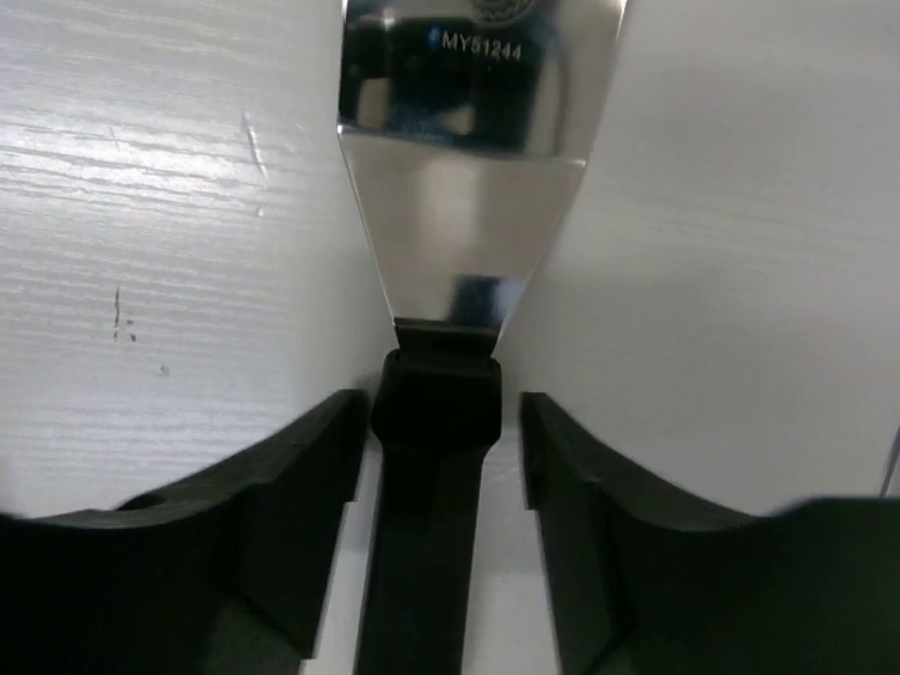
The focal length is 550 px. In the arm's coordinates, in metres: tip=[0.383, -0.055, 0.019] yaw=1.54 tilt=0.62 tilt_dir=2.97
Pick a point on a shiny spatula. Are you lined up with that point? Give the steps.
Shiny spatula: at (470, 106)
Where the gripper would land, going straight down: (440, 404)
Offset right in the picture ≈ 0.007 m
Offset up in the picture ≈ 0.074 m
Picture right, in the arm's axes = (cos(yaw), sin(yaw)) = (cos(1.54), sin(1.54)) = (0.031, 1.000)
Picture up, in the arm's axes = (-sin(yaw), cos(yaw)) = (-1.000, 0.031)
Move = offset right × picture right + offset up × picture up = 0.007 × (0.031, 1.000) + 0.074 × (-1.000, 0.031) = (-0.074, 0.009) m
New position = tip + move = (0.383, -0.055) + (-0.074, 0.009) = (0.309, -0.046) m
Distance to move = √((-0.074)² + 0.009²) = 0.075 m
Lined up (within 0.02 m)? 0.075 ≥ 0.02, so no
